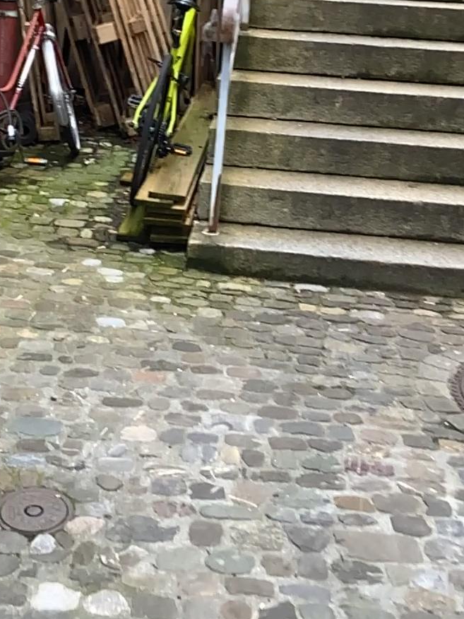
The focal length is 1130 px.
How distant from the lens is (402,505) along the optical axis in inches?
114

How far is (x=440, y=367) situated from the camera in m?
3.75

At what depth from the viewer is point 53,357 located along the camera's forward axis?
11.6 ft

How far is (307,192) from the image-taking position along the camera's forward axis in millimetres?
4674

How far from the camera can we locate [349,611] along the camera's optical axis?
8.15ft

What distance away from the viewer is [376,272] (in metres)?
4.44

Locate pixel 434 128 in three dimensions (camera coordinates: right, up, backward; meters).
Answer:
(0.89, 0.79, -4.98)

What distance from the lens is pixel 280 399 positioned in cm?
340

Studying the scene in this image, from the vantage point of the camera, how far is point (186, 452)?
10.0 feet

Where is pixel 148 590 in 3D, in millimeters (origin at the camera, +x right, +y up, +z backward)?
(-183, -607, -2504)

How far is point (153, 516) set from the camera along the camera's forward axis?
9.08 feet
